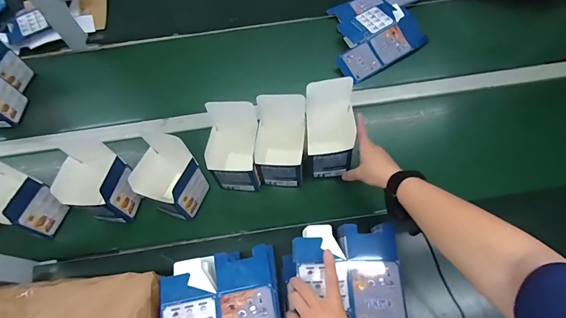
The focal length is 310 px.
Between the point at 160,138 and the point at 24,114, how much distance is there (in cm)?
33.4

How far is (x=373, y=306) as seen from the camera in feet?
1.506

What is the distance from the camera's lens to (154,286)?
1.467 feet

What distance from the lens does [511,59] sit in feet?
3.126

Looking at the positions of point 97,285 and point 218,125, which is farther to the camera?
point 218,125

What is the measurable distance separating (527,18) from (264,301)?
100.5 cm

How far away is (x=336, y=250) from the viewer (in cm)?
49.3

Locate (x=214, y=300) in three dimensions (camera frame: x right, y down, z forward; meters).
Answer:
(-0.098, 0.201, 0.442)

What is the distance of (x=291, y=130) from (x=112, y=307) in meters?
0.403

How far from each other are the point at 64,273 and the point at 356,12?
0.840 metres

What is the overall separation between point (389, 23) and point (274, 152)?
416mm

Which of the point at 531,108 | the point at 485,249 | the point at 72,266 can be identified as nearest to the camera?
the point at 485,249

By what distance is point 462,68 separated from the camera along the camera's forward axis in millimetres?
997

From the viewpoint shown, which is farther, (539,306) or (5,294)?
(5,294)

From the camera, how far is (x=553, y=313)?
252mm

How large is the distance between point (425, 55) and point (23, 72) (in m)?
1.090

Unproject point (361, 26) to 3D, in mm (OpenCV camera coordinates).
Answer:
(188, -316, 744)

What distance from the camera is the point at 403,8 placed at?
0.769 m

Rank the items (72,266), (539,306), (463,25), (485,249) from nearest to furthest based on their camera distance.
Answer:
(539,306) → (485,249) → (72,266) → (463,25)

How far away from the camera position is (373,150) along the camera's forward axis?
0.515 metres

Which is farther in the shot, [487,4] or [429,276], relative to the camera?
[487,4]

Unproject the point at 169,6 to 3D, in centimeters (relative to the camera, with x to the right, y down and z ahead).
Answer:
(-33.4, -45.1, 91.8)

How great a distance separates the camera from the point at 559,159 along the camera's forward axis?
79.3 cm
